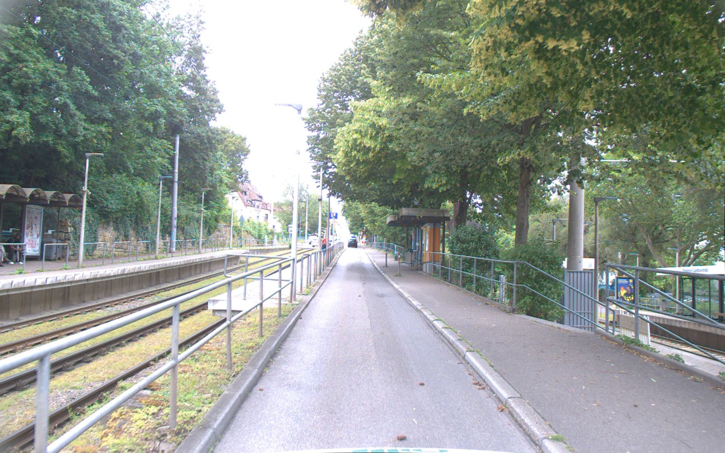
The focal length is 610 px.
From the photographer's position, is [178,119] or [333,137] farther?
[178,119]

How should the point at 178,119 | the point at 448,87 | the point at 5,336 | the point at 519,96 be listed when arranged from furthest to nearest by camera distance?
1. the point at 178,119
2. the point at 5,336
3. the point at 448,87
4. the point at 519,96

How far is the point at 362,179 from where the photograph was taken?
81.6 feet

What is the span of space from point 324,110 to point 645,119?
23031 millimetres

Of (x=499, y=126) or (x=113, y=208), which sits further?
(x=113, y=208)

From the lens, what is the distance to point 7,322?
16659 millimetres

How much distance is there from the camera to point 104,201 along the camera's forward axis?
30503 mm

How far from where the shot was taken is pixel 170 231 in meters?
41.3

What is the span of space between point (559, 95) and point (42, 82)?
20645 mm

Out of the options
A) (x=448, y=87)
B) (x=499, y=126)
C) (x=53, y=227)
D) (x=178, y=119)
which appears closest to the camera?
(x=448, y=87)

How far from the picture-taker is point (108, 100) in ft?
97.4

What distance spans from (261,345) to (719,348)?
28968 mm

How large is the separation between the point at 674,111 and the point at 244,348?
6.36 m

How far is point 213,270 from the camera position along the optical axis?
41.7 meters

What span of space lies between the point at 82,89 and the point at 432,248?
50.5ft

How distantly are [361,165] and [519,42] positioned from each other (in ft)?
66.6

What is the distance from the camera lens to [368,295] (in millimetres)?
16295

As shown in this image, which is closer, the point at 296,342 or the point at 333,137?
the point at 296,342

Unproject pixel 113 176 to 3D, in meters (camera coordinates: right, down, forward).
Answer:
(-14.84, -2.60, 35.54)

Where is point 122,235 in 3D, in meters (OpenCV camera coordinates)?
(-13.33, 0.65, 32.99)

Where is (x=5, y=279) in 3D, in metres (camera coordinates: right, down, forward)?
(-10.32, 1.53, 17.30)

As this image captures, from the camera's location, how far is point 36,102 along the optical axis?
22668 mm

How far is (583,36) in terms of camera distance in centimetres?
506
